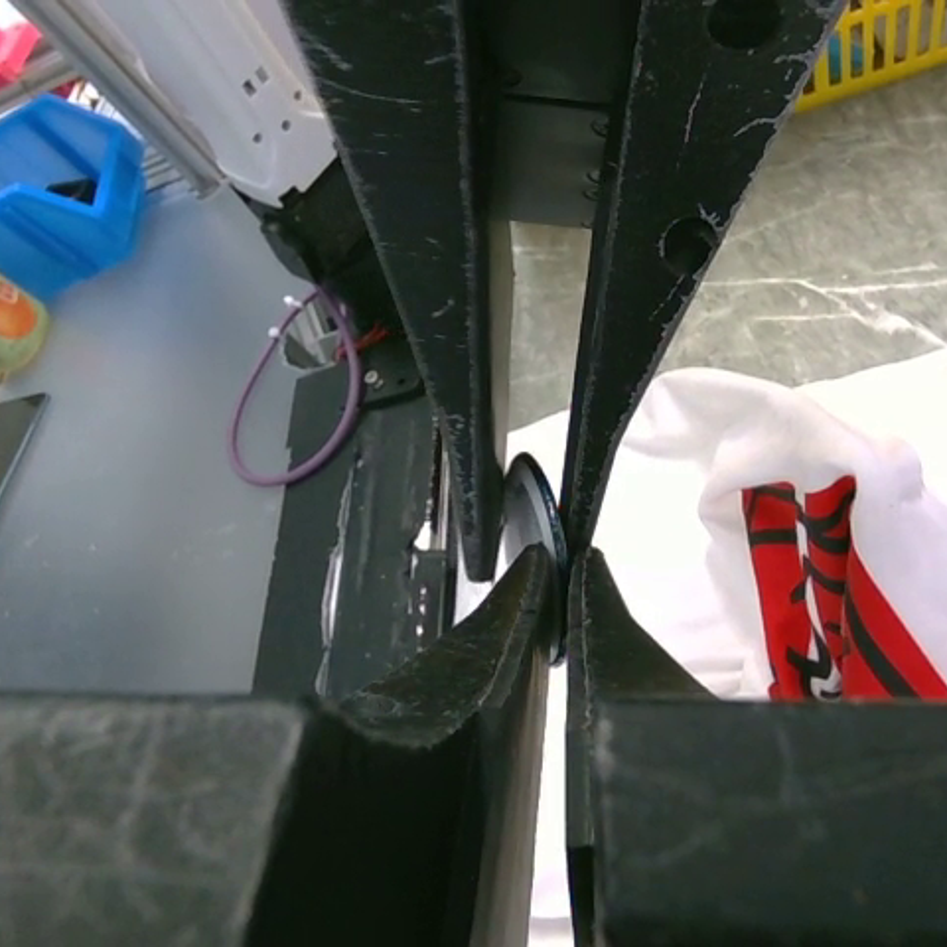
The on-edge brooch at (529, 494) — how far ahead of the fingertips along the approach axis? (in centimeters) around 1.0 cm
